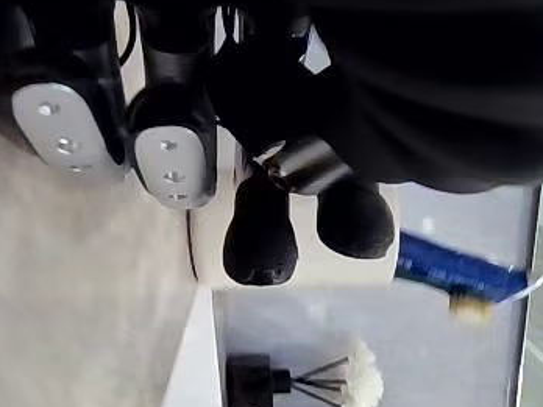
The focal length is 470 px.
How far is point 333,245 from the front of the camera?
108 mm

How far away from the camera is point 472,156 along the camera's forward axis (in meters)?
0.064

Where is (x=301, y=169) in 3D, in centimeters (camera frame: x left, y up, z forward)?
(-0.6, 0.7, 9.1)

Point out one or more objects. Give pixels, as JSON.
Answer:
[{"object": "white tuft", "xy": [361, 387]}]

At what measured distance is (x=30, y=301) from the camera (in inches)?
3.59

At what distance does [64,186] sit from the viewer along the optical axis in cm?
10.9

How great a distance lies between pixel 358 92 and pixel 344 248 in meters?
0.048

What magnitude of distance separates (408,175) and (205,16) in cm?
4.5

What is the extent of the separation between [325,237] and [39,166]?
0.066m

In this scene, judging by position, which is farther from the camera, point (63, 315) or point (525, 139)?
point (63, 315)

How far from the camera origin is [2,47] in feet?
0.298

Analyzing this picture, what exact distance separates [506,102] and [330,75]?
0.031 m

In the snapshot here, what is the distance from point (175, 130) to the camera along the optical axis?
90mm

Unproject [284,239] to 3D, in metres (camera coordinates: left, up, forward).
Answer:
(-0.003, -0.009, 0.112)

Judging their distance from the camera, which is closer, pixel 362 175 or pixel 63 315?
pixel 362 175

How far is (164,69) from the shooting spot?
9.0cm

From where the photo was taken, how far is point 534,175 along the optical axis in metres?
0.065

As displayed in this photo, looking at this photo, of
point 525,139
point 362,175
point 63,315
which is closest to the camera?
point 525,139
